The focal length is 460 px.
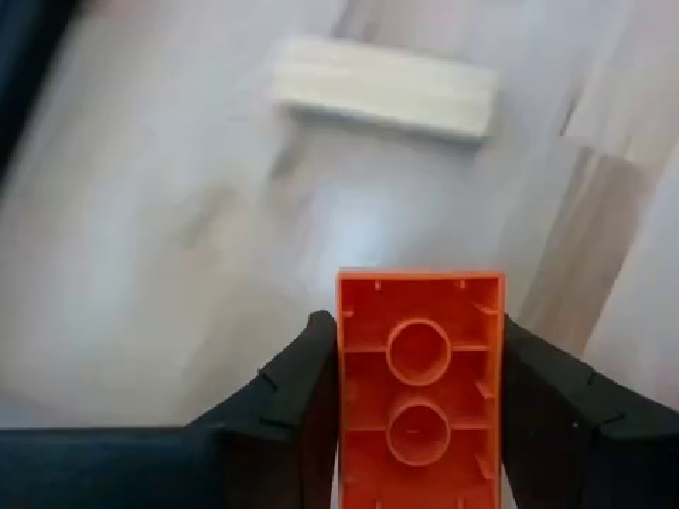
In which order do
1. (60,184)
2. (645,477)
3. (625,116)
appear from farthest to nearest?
(60,184), (625,116), (645,477)

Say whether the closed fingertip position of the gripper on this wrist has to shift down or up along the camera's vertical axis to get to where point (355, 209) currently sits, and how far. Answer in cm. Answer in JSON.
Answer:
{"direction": "up", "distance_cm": 3.6}

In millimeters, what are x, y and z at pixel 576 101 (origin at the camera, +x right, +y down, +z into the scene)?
(86, -56, 161)

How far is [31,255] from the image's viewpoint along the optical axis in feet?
0.599

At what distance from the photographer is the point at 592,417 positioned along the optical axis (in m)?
0.058

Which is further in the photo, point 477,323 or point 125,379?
point 125,379

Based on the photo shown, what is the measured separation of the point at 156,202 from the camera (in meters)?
0.178

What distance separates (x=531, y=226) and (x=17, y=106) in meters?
0.197

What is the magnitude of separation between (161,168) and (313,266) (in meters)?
0.069

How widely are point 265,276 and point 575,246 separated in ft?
0.372

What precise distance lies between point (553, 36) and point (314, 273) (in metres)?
0.124

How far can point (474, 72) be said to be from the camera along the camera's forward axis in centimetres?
15.2

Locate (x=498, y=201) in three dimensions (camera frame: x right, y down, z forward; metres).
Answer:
(0.058, -0.019, 0.163)

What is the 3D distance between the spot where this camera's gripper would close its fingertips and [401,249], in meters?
0.062

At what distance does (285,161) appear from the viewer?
173 mm

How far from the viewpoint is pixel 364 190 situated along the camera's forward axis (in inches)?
6.66

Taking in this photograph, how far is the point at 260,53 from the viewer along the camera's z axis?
0.574 feet

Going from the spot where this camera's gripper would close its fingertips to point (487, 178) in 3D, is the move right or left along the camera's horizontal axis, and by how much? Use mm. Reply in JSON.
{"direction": "right", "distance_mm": 37}

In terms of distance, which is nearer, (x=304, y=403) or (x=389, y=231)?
(x=304, y=403)

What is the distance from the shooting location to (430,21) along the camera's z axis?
0.552ft

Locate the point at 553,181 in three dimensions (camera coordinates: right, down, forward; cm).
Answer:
(7.8, -2.6, 16.1)

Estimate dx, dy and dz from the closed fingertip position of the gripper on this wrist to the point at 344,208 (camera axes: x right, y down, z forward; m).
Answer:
(-0.015, -0.037, 0.061)

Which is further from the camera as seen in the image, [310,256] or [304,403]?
[310,256]

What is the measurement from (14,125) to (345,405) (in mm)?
175

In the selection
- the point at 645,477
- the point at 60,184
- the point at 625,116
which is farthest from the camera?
the point at 60,184

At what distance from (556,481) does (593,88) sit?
0.147m

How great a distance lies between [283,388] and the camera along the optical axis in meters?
0.069
